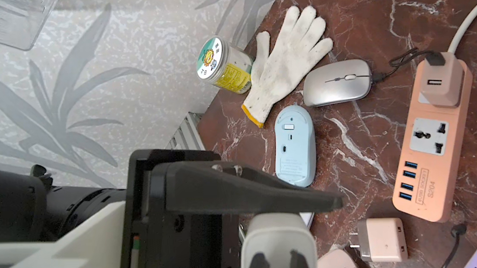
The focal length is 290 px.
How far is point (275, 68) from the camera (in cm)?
52.3
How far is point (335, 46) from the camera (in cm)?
46.0
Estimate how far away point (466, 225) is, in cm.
29.2
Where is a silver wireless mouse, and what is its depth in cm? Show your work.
Position in the image: (339, 82)
Endpoints: (304, 88), (370, 76)
Span in the image = √((370 − 304)² + (88 − 76)²) = 67 px
Physical span ≈ 10.1 cm
Depth = focal length × physical span ÷ span in the image = 290 × 10.1 ÷ 67 = 43.7 cm
